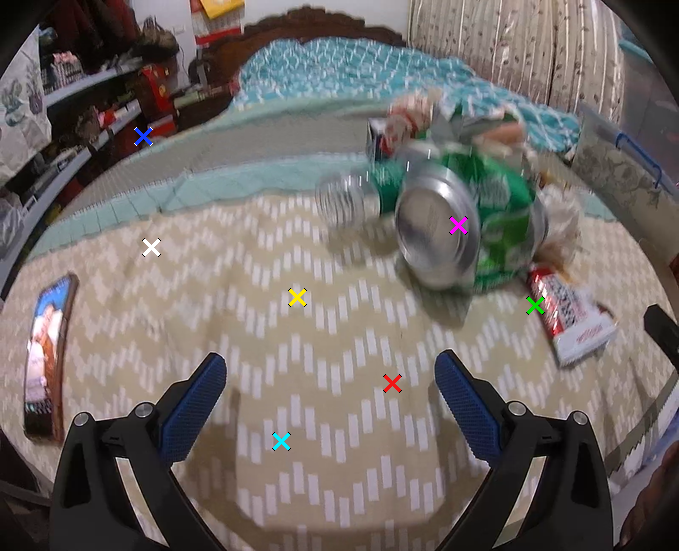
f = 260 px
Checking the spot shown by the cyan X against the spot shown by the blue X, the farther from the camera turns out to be the spot shown by the blue X.
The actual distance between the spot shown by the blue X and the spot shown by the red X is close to 213.7 centimeters.
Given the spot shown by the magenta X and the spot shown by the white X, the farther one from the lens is the spot shown by the white X.
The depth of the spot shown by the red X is 13.1 centimeters.
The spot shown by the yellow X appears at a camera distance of 16.7 centimeters.
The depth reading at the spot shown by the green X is 15.6 centimeters.
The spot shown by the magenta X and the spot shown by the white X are 24.9 centimeters apart.
